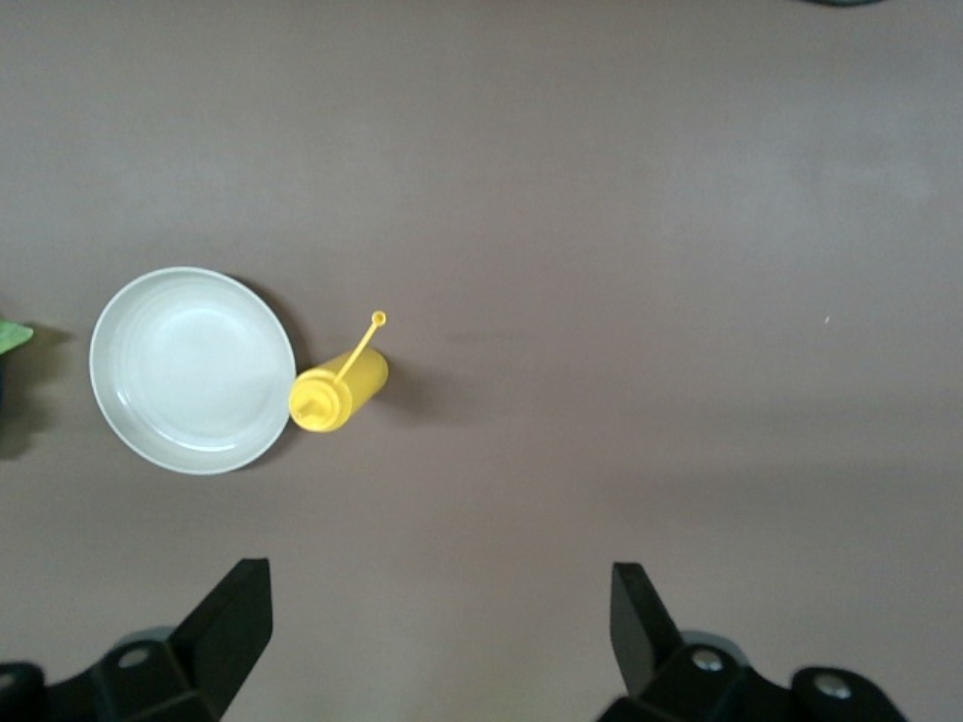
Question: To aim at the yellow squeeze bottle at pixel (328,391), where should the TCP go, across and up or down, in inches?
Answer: 4 inches left / 0 inches up

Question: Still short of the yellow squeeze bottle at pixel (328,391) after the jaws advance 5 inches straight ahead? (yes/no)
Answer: Yes

